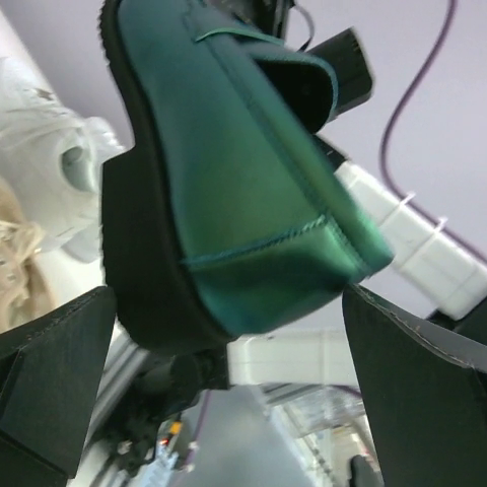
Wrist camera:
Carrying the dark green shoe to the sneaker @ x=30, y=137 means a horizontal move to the left in the frame.
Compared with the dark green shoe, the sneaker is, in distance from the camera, farther.
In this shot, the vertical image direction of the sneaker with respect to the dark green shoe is up.
